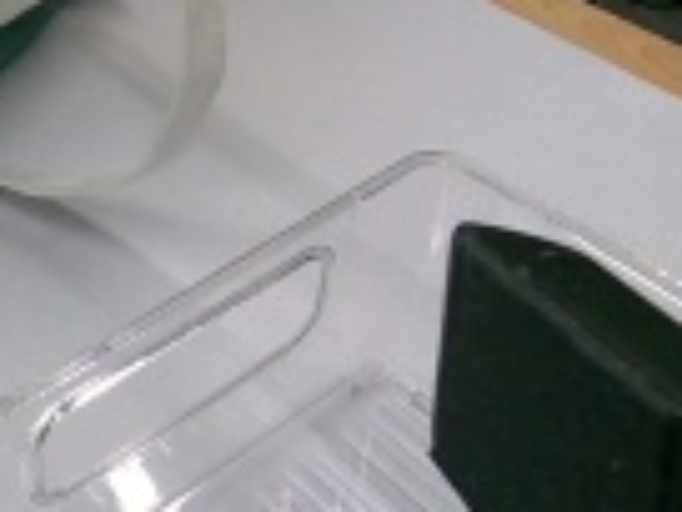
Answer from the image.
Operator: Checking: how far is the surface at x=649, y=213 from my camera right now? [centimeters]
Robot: 39.5 cm
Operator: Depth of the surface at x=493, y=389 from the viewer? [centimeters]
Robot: 9.5 cm
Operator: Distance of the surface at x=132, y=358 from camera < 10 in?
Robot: yes
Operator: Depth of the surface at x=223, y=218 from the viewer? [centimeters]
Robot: 36.3 cm
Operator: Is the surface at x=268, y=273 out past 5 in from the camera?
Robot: yes
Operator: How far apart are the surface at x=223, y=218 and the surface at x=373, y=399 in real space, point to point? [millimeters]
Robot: 85 mm
